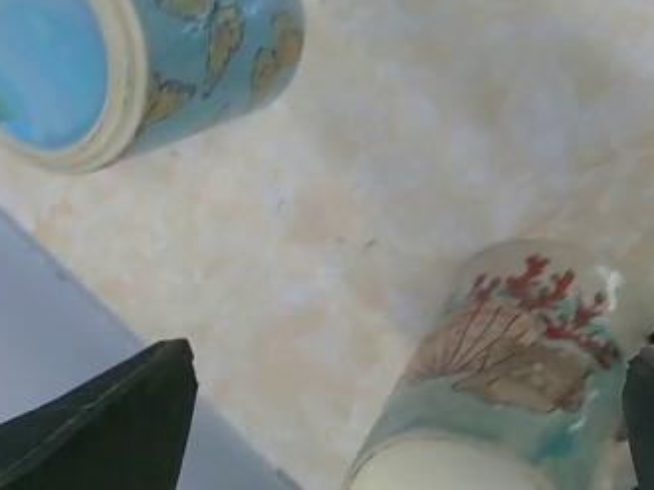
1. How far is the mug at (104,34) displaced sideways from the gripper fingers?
left 9.2 centimetres
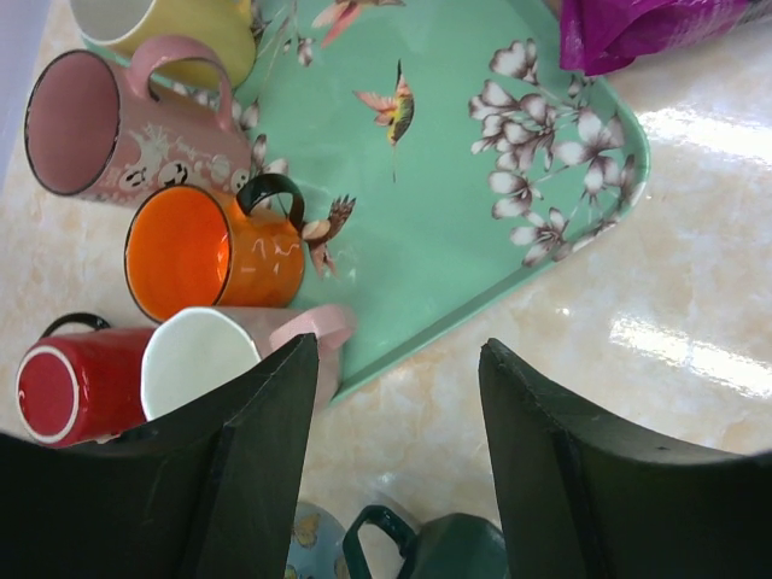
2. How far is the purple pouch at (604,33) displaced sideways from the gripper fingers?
right 10.3 centimetres
